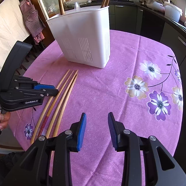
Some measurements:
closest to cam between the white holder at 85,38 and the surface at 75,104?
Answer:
The white holder at 85,38.
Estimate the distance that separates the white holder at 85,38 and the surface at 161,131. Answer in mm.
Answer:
Around 255 millimeters.
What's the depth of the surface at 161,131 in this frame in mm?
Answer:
Around 134 millimeters.
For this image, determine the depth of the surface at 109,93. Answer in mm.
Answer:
Around 196 millimeters.
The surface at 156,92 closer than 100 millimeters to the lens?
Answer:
No.
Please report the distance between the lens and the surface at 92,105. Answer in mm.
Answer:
Around 190 millimeters.
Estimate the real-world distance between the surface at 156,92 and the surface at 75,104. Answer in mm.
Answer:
Around 200 millimeters.
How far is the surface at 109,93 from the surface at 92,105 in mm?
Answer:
Around 48 millimeters.
